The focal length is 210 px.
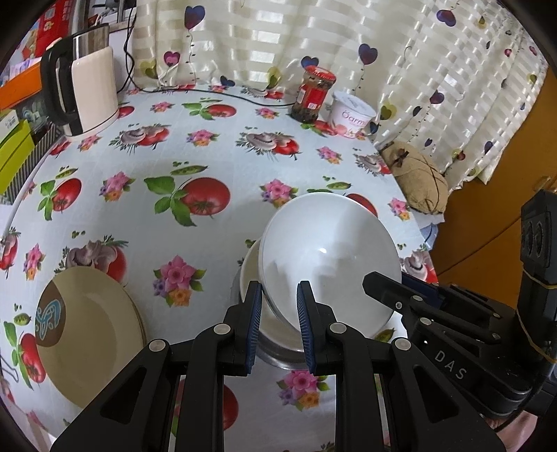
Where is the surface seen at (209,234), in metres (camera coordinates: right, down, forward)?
(-0.080, 0.001, 0.245)

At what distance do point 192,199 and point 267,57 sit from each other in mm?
428

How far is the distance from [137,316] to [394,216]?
41.3 cm

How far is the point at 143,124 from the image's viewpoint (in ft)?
1.058

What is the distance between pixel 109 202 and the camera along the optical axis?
0.226 meters

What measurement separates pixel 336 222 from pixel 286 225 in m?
0.048

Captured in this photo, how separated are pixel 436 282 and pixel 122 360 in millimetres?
455

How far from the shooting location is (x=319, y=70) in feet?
1.117

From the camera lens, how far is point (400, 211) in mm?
367

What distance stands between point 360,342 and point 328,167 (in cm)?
35.2

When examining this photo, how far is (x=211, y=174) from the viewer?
0.962ft

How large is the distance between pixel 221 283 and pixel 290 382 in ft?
0.425

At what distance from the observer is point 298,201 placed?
0.158 metres

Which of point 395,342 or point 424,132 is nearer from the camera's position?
point 395,342

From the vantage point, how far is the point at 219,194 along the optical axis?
27.9 cm

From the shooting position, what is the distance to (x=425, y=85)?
1.313 feet

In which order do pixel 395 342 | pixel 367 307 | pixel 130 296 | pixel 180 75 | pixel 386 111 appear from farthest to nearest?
pixel 386 111, pixel 180 75, pixel 130 296, pixel 367 307, pixel 395 342

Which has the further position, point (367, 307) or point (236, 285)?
point (236, 285)

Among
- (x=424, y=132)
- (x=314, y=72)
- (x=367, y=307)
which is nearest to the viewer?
(x=367, y=307)

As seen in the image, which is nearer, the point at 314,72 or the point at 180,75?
the point at 314,72

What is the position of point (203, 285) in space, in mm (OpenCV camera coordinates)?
(-78, 56, 212)

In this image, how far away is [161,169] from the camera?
276 millimetres

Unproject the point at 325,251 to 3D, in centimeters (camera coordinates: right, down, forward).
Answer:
(4.3, 1.6, 18.4)
